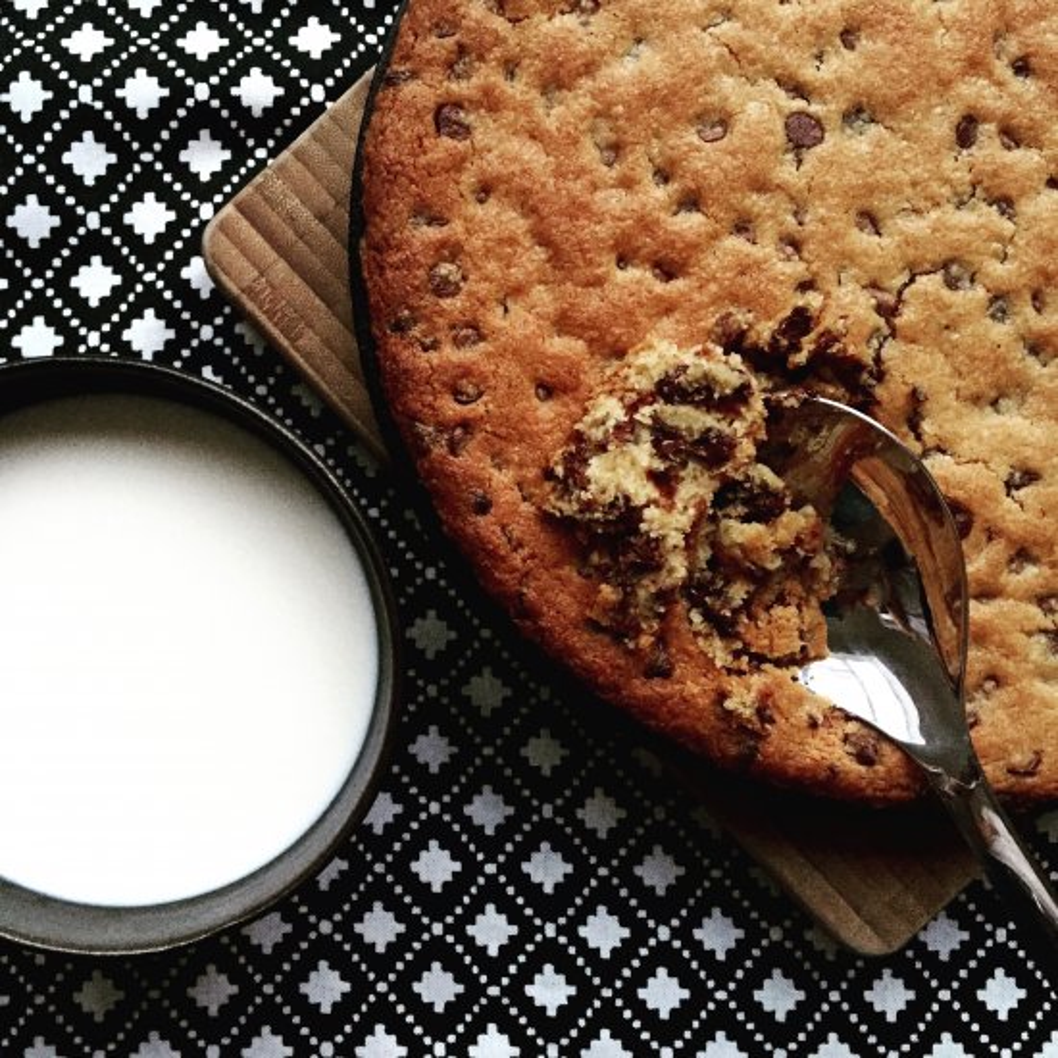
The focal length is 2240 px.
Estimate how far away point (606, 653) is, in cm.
47.7
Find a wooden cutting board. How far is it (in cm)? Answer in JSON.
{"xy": [320, 337], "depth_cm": 51.3}
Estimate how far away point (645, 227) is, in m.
0.478
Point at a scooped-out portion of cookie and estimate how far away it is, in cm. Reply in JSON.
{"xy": [689, 512], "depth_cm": 47.0}
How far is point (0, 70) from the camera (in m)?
0.542
